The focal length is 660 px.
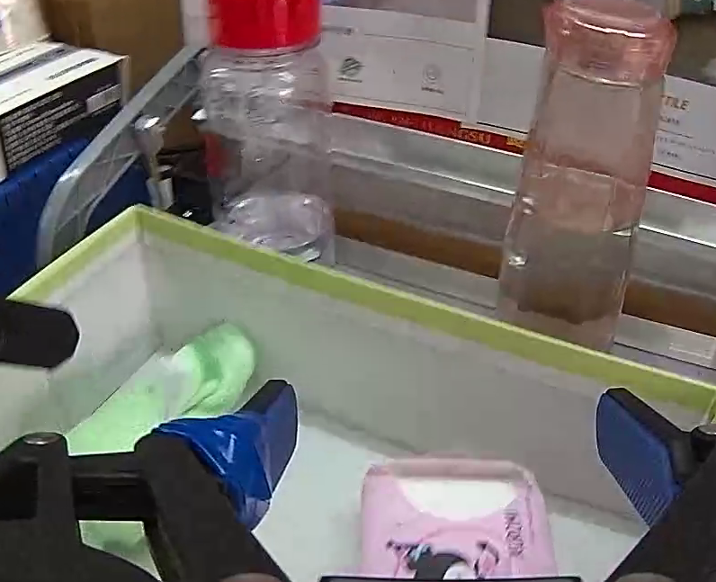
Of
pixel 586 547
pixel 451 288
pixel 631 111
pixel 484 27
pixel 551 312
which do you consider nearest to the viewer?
pixel 631 111

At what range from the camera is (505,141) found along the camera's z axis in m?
0.380

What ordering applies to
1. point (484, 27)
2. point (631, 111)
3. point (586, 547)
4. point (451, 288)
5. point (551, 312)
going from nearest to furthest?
point (631, 111) → point (586, 547) → point (551, 312) → point (484, 27) → point (451, 288)

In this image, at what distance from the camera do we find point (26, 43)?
1.512 ft

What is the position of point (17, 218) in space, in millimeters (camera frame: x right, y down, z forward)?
(-200, -38, 354)

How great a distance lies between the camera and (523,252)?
28.5 cm

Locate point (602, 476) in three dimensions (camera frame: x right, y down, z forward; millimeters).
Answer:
(97, 77, 254)

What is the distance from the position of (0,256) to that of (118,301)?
9.9cm

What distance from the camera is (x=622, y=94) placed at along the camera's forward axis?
226mm

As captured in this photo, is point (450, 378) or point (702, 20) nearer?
point (450, 378)

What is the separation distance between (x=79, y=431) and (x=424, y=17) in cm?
27.7

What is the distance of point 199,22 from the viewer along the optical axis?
0.411 metres

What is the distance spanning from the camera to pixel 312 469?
30.0cm

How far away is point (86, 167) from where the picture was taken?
1.012 feet

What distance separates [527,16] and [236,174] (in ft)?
0.574

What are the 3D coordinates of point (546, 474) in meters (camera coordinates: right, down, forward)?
(0.077, 0.078, 0.267)

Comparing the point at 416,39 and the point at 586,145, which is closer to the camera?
the point at 586,145

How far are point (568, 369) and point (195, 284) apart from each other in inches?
6.85

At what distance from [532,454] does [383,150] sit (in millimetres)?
174

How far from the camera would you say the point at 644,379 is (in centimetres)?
22.4

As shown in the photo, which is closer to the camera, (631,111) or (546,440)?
(631,111)

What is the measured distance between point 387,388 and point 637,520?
0.124 m

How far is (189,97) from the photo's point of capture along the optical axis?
1.195 ft
